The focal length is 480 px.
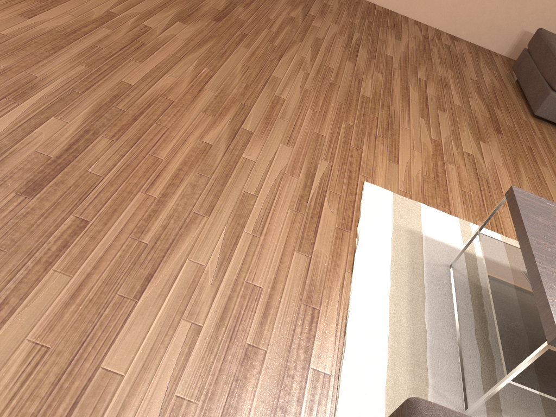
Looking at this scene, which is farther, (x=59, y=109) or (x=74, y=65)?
(x=74, y=65)

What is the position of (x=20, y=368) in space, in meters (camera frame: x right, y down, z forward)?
(-0.80, 0.50, 1.49)

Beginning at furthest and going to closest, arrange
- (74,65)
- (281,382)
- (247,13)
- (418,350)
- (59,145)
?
1. (247,13)
2. (74,65)
3. (59,145)
4. (418,350)
5. (281,382)

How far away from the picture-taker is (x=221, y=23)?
13.2 ft

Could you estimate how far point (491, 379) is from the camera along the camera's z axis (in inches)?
79.8

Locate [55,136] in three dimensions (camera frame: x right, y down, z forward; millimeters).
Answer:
(-1084, -352, 2341)

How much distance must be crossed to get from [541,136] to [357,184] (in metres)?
2.49

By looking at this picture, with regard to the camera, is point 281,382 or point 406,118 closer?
point 281,382

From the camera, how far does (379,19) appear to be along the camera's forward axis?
18.2 ft

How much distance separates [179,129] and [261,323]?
4.27ft

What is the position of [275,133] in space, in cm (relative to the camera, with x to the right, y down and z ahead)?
(-2, -46, 298)

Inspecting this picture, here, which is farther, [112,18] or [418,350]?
[112,18]

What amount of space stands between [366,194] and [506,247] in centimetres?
79

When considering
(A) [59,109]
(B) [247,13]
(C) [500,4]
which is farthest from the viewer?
(C) [500,4]

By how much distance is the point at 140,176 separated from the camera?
2.31 metres

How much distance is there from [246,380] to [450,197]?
1944 mm

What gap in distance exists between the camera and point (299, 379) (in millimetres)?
1760

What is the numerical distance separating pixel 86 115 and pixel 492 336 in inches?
90.2

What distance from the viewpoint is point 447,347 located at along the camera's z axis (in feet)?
6.85

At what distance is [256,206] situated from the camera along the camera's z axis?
94.9 inches

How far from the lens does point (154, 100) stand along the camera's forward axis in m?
2.84

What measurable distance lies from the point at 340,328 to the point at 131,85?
6.23ft

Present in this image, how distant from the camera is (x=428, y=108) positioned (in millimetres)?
4031
